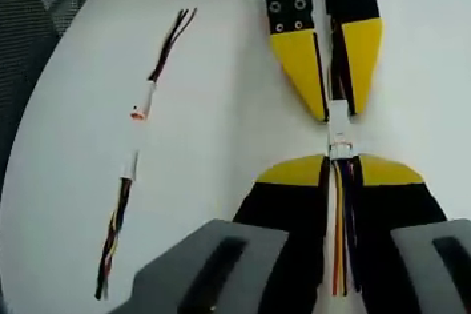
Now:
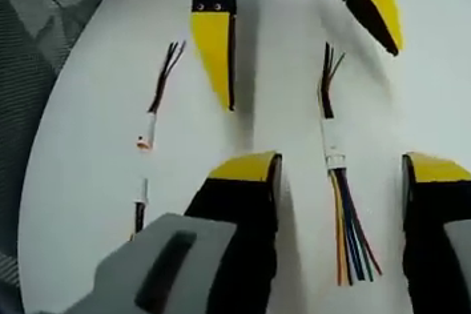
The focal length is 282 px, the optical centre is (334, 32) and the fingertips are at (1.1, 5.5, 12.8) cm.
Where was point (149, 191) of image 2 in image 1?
[138, 166]
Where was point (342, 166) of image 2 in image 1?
[348, 157]
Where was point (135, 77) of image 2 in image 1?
[138, 43]
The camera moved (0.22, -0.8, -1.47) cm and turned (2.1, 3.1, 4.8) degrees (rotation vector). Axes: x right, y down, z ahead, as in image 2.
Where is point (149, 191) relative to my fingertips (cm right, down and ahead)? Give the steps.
Same point in image 1: (138, 166)
Lens distortion: too large to triangulate
Depth ≈ 12.2 cm
Right of the camera ≈ -11.2 cm
Down from the camera ≈ 9.6 cm
Offset = (right, down, depth) − fingertips = (-11.2, 9.6, 12.2) − (1.1, 5.5, 12.8) = (-12.3, 4.1, -0.6) cm
Between the fingers? no
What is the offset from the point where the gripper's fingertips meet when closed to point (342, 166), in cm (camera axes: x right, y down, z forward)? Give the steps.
Same point in image 1: (348, 157)
Lens distortion: too large to triangulate
Depth ≈ 14.0 cm
Right of the camera ≈ 0.4 cm
Down from the camera ≈ 7.3 cm
Offset = (right, down, depth) − fingertips = (0.4, 7.3, 14.0) − (1.1, 5.5, 12.8) = (-0.7, 1.8, 1.2) cm
Between the fingers? maybe
